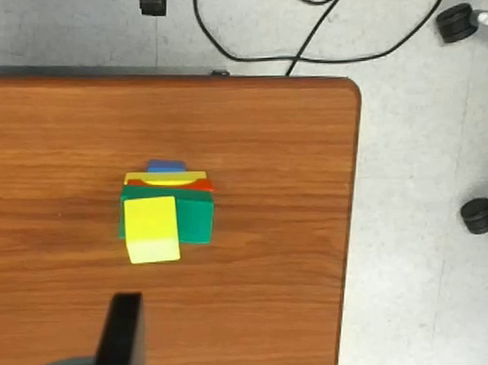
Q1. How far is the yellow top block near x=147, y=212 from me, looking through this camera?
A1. Looks like 35.9 centimetres.

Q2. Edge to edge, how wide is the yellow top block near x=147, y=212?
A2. About 2.9 centimetres across.

